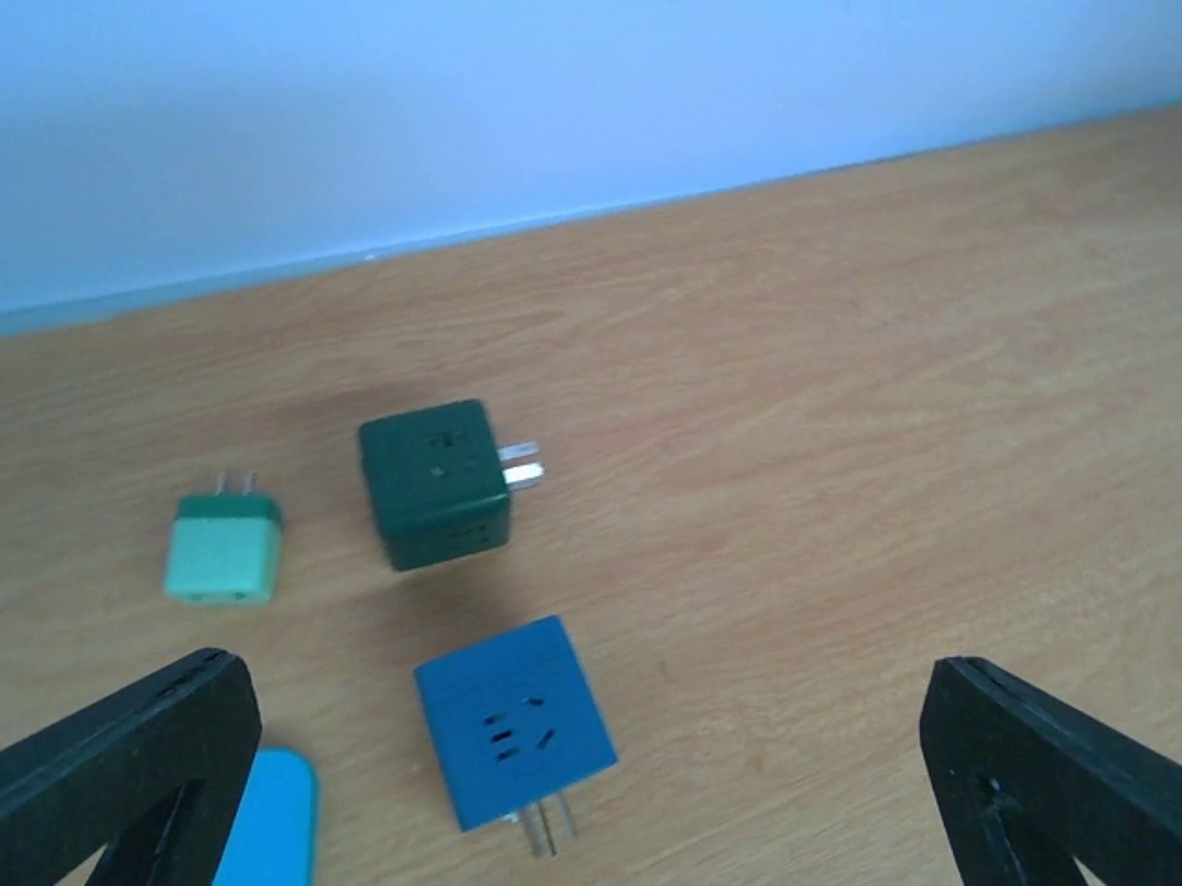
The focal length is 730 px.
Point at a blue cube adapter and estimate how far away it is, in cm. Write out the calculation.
Location: (512, 720)
Endpoints: (444, 773), (600, 716)
Size in pixels = √((600 - 444)² + (773 - 716)²) = 166 px
Physical size ≈ 5.8 cm
Depth = focal length · physical size / size in pixels = 730 · 5.8 / 166 = 25.5 cm
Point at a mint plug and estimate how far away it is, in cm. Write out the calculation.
Location: (224, 556)
Endpoints: (215, 603), (235, 492)
Size in pixels = √((235 - 215)² + (603 - 492)²) = 113 px
Physical size ≈ 4.9 cm
Depth = focal length · physical size / size in pixels = 730 · 4.9 / 113 = 31.7 cm
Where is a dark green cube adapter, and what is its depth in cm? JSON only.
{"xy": [433, 486], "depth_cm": 30.2}
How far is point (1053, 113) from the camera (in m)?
0.557
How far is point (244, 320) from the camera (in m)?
0.398
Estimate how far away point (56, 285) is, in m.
0.384
